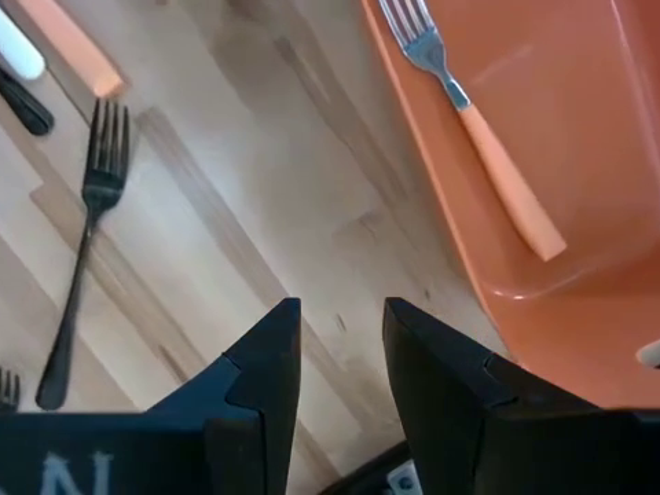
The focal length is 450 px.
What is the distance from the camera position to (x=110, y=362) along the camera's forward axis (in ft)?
0.959

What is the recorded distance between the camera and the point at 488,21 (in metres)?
0.275

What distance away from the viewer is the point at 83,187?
273mm

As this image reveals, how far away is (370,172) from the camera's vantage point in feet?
0.942

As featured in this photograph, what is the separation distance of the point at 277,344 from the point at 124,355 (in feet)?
0.836

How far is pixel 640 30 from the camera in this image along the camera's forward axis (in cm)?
27.8

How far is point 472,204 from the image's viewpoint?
291 mm

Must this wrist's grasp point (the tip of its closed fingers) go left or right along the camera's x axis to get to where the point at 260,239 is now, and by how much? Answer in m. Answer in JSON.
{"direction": "left", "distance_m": 0.051}

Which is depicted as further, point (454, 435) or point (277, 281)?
point (277, 281)

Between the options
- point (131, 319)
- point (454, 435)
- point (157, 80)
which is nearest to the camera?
point (454, 435)

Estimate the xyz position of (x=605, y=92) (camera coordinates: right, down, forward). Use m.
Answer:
(0.171, -0.096, 0.285)

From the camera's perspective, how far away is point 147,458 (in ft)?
0.109

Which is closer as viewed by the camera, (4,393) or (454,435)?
(454,435)

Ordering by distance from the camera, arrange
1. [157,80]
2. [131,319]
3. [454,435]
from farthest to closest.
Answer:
[131,319], [157,80], [454,435]

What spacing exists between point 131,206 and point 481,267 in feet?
0.748

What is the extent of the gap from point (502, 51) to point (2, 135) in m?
0.311

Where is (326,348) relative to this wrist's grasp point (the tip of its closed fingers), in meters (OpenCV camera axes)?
(-0.008, 0.049, 0.193)

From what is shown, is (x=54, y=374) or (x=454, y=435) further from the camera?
(x=54, y=374)

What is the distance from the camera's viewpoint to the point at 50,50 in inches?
10.27

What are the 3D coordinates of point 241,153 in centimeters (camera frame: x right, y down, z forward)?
(-5.6, -5.9, 27.9)

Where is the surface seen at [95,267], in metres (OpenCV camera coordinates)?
(-0.151, 0.013, 0.282)

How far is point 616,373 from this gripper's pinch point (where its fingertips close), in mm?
177

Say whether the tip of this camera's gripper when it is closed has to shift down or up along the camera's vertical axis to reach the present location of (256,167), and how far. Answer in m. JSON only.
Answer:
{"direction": "up", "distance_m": 0.069}

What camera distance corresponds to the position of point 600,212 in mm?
296

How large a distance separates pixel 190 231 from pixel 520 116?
219mm

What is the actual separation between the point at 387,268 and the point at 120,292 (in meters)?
0.174

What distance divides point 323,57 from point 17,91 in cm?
18.7
